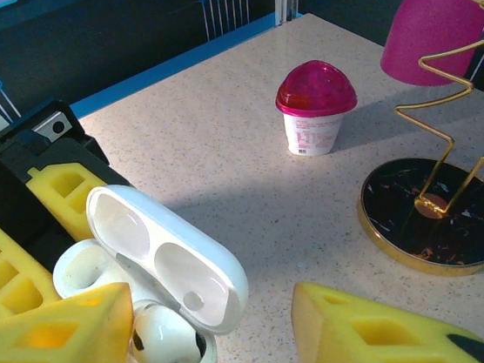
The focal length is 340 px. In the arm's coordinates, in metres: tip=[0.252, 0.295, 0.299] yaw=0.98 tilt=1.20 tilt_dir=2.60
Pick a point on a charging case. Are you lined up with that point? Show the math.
Charging case: pixel (164, 262)
Going straight down, the gripper lands at: (211, 300)
Error right in the image: about -0.013 m
Error up in the image: about 0.011 m
Image right, in the arm's axes = (cos(yaw), sin(yaw)) = (cos(0.98), sin(0.98)) = (0.557, 0.830)
Image up, in the arm's axes = (-sin(yaw), cos(yaw)) = (-0.830, 0.557)
Move = error right * image right + error up * image up = -0.013 * (0.557, 0.830) + 0.011 * (-0.830, 0.557) = (-0.016, -0.005) m
New position = tip + move = (0.252, 0.295) + (-0.016, -0.005) = (0.236, 0.290) m
Length of the move = sqrt((-0.016)^2 + (-0.005)^2) = 0.017 m
Lined up (within 0.02 m)? 0.017 < 0.02, so yes
